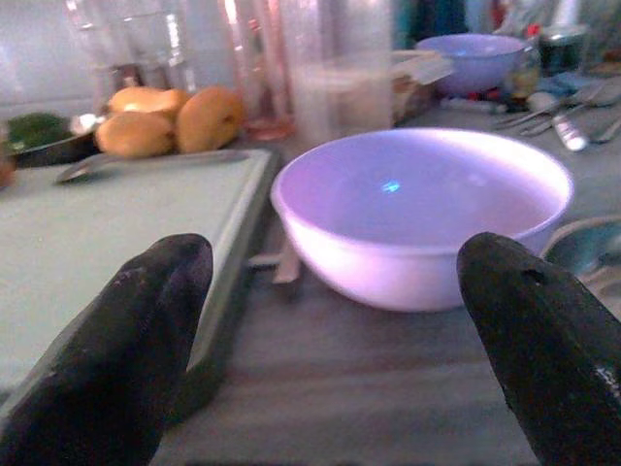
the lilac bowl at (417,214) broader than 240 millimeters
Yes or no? no
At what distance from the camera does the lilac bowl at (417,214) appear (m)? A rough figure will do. 0.24
